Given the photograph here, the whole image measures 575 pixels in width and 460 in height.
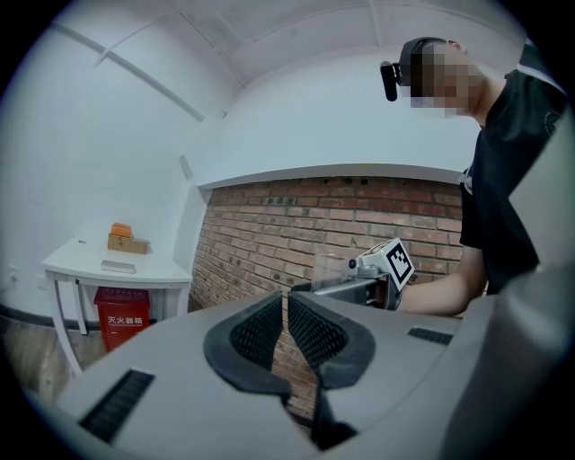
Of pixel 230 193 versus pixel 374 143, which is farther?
pixel 230 193

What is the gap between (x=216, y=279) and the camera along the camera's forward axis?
866mm

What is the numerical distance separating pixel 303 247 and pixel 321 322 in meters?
0.57

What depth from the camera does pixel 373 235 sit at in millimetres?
509

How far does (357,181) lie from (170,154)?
4.765 ft

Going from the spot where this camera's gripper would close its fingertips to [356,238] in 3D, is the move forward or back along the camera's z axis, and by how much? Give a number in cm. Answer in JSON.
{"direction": "forward", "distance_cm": 42.8}

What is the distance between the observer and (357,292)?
152mm

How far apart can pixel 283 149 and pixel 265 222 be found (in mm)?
412

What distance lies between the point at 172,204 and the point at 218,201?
0.44 m

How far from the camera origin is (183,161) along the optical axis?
93.6cm

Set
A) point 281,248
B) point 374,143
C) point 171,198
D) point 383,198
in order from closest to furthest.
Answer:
1. point 374,143
2. point 383,198
3. point 281,248
4. point 171,198

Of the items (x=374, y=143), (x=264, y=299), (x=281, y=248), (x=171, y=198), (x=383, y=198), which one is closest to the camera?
(x=264, y=299)

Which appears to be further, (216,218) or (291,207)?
(216,218)

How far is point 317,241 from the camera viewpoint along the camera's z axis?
612 mm

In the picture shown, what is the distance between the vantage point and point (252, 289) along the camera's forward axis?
714mm

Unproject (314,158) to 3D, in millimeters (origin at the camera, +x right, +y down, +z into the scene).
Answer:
(123, -313, 554)

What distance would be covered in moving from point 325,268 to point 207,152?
1.42 meters

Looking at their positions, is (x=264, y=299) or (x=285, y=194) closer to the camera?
(x=264, y=299)

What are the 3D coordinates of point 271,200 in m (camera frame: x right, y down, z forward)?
(-0.091, -0.169, 0.791)

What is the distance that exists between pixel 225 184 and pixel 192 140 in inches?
23.63

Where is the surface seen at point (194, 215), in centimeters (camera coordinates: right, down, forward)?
(-81.0, -12.2, 105.0)

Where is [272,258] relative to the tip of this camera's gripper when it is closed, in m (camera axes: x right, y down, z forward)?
(-0.084, 0.100, 0.589)

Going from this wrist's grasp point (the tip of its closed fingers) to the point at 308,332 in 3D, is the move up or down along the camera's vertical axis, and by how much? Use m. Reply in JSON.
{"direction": "down", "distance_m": 0.019}

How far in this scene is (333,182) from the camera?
63.7cm

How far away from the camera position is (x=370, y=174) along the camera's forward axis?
1.659ft

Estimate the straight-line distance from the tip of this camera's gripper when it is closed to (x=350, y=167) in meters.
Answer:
0.56

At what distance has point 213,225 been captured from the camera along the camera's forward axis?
3.334 feet
